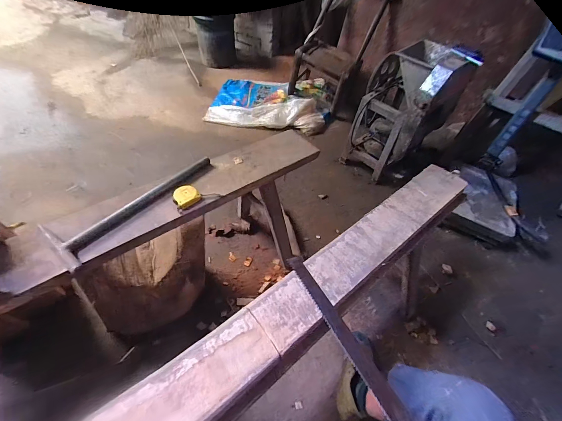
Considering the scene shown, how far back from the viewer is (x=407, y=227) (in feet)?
2.18

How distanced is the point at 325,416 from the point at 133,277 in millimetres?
674

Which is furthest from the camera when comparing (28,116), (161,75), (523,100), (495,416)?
(161,75)

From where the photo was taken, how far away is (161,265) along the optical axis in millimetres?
798

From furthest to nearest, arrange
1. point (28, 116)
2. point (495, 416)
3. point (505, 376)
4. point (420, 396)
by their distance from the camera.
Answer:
point (28, 116)
point (505, 376)
point (420, 396)
point (495, 416)

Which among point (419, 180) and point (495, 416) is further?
point (419, 180)

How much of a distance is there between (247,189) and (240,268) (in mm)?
465

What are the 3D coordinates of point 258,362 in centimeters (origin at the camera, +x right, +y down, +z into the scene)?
(-3.6, 24.1, 44.6)

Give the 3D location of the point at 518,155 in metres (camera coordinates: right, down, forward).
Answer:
(1.307, -0.304, 1.551)

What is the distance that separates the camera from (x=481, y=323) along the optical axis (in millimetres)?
1031

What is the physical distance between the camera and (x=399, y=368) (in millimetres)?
620

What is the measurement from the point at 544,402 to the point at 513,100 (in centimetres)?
126.6

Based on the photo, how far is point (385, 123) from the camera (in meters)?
1.48

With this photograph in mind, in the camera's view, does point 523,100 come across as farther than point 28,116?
No

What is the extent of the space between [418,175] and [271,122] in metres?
1.16

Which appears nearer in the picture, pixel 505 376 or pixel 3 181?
pixel 505 376

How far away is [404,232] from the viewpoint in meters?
0.65

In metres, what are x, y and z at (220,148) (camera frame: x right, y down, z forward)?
(-0.338, -0.352, 1.589)

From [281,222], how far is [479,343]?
80.8cm

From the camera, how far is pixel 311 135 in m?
1.75

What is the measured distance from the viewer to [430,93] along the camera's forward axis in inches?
43.06

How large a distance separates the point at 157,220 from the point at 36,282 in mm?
242

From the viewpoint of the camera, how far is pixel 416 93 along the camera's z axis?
1.15m
